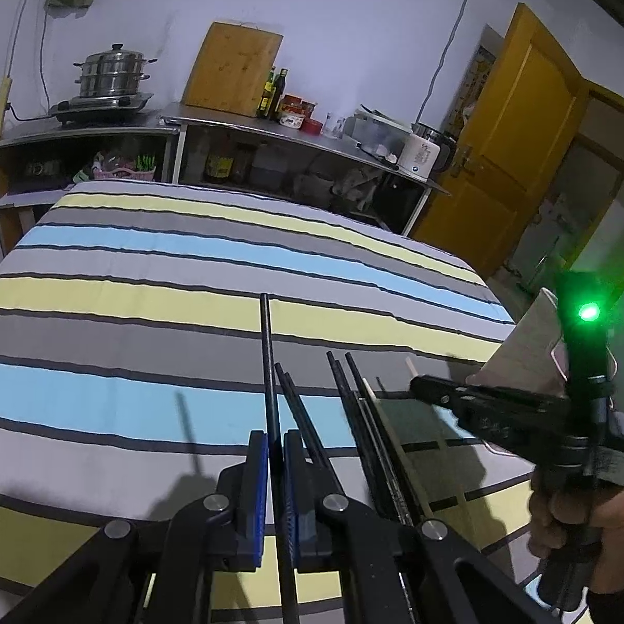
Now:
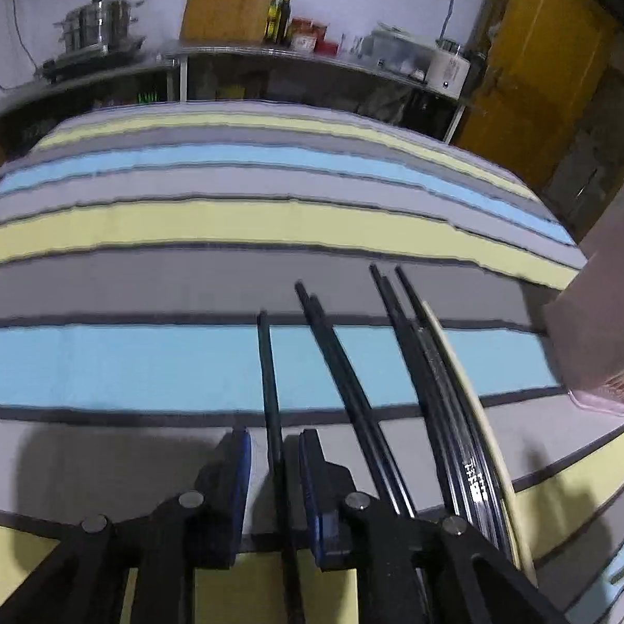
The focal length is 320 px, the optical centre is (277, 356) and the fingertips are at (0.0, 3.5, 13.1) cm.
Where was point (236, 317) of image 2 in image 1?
[234, 384]
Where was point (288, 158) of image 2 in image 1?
[273, 259]
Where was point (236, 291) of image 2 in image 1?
[235, 365]
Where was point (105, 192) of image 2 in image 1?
[130, 270]
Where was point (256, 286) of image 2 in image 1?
[248, 363]
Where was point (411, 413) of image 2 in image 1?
[350, 453]
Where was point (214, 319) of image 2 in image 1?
[219, 383]
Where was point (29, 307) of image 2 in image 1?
[74, 356]
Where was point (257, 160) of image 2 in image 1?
[249, 260]
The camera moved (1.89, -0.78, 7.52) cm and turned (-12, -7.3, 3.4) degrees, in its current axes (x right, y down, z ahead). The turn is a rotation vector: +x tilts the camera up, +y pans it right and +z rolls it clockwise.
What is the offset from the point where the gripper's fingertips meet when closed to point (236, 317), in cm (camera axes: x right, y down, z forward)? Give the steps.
In image 1: (234, 384)
Lens distortion: small
Without the rotation = (234, 384) rotated by (12, 7.3, -3.4) degrees = (275, 318)
Disparity in x = 275 − 236 = 39 px
Pixels from centre = 275 − 277 = -2 px
Depth = (focal length × move right − pixels from centre × move ahead) ÷ disparity = (320 × 1.89 − (-2) × 7.52) ÷ 39 = (604.8 − (-15.04)) ÷ 39 = 619.84 ÷ 39 = 15.9 cm
Right of the camera = (x − centre x) × depth ÷ focal length = (236 − 277) × 15.9 ÷ 320 = -2.0 cm
Down from the camera = (y − centre y) × depth ÷ focal length = (317 − 356) × 15.9 ÷ 320 = -1.9 cm
From the fingertips = (right, down, depth) − fingertips = (-2.0, -1.9, 15.9) − (0.0, 3.5, 13.1) = (-2.0, -5.4, 2.8) cm
Would the fingertips close on that exact spot? no
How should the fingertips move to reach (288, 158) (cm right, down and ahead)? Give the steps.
In image 1: (273, 259)
Lens distortion: too large to triangulate
Depth by eye ≈ 24.2 cm
Right of the camera ≈ 1.0 cm
Down from the camera ≈ -17.4 cm
From the fingertips = (right, down, depth) − fingertips = (1.0, -17.4, 24.2) − (0.0, 3.5, 13.1) = (1.0, -20.9, 11.1) cm
Would the fingertips close on that exact spot? no
